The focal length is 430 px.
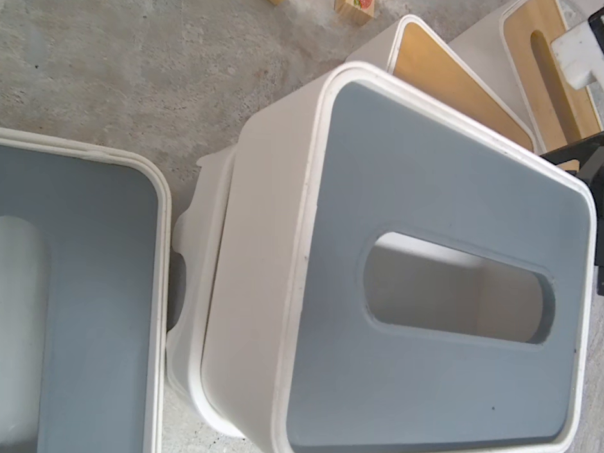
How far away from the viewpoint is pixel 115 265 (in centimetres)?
18.4

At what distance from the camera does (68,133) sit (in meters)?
0.23

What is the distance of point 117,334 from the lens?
0.600 feet

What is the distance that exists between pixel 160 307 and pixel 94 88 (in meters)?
0.12

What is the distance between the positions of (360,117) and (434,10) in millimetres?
324

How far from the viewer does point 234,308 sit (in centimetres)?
14.8

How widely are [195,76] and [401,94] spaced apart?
16.1 centimetres

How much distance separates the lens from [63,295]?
0.17 meters

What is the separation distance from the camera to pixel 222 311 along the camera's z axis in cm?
15.6

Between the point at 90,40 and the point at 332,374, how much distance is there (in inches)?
8.38

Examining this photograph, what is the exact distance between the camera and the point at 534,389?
0.622 ft

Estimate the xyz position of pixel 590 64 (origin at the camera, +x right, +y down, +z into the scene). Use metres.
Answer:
(0.179, -0.094, 0.271)

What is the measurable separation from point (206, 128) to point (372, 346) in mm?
178

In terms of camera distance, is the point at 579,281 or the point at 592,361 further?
the point at 592,361

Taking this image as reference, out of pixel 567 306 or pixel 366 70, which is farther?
pixel 567 306

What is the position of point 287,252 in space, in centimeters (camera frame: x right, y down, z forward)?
(-0.5, 0.7, 12.7)

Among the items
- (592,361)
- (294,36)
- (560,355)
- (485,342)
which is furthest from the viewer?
(592,361)

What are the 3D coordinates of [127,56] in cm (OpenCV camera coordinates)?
(-10.0, -9.1, 24.5)

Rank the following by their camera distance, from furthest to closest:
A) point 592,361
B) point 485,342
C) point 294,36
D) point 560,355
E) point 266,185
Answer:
1. point 592,361
2. point 294,36
3. point 560,355
4. point 485,342
5. point 266,185

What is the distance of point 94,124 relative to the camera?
232mm

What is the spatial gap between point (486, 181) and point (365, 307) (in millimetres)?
76

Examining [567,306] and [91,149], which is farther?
[567,306]

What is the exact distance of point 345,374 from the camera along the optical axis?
0.442ft
